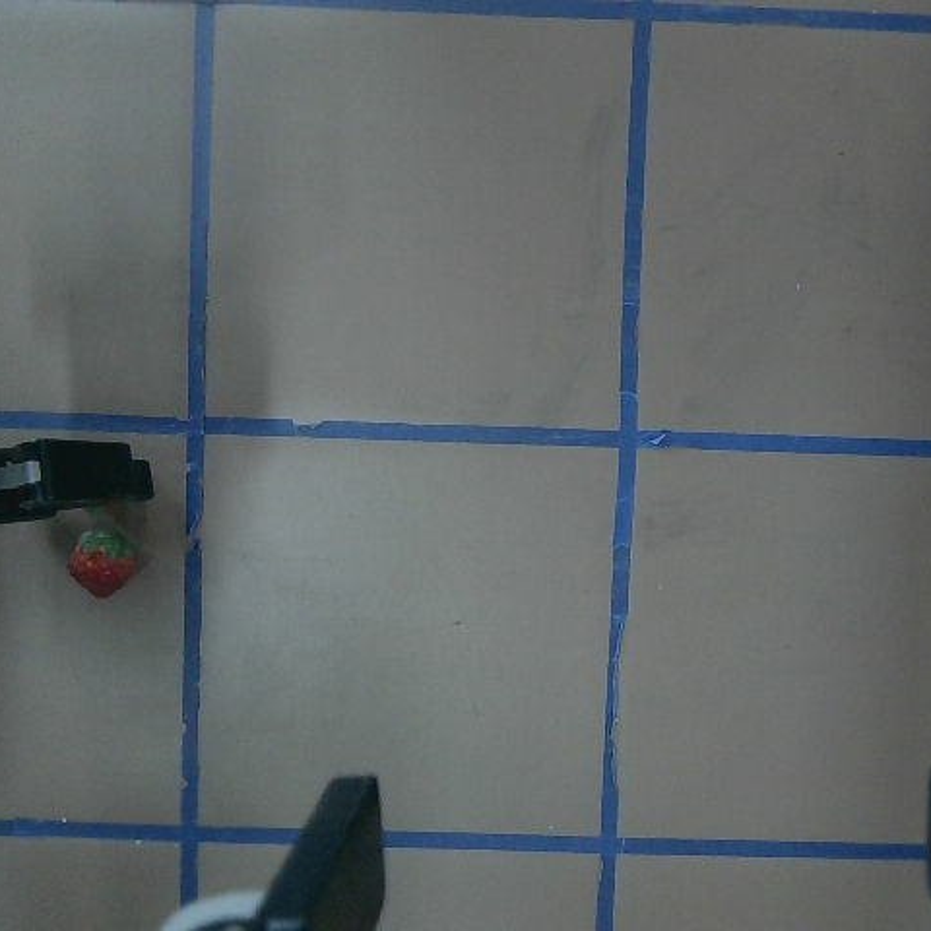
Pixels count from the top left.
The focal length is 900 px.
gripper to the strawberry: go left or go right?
left
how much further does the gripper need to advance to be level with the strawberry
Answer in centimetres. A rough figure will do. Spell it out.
thirty-two centimetres
